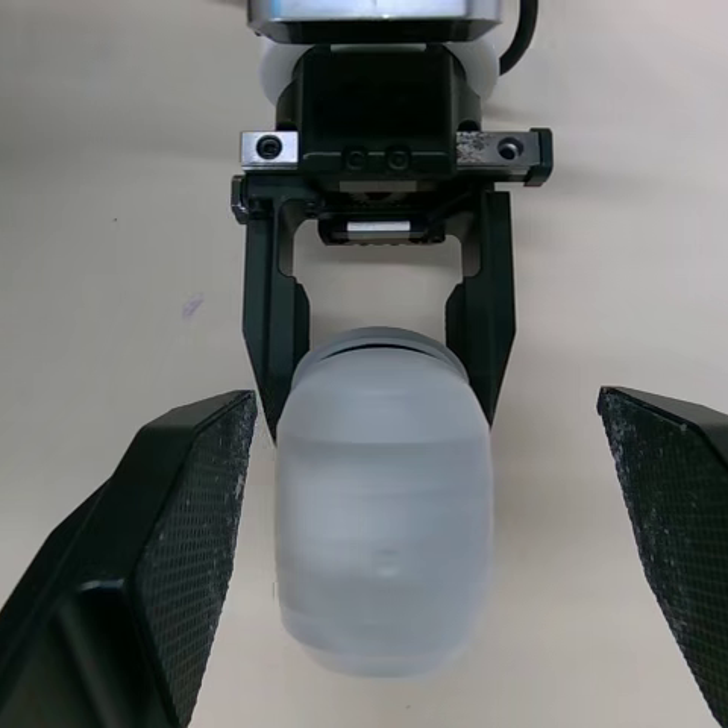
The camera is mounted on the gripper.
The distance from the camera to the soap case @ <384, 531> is 4.3 inches.
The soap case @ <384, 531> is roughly 1.7 inches across.
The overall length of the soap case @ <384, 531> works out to 2.8 inches.
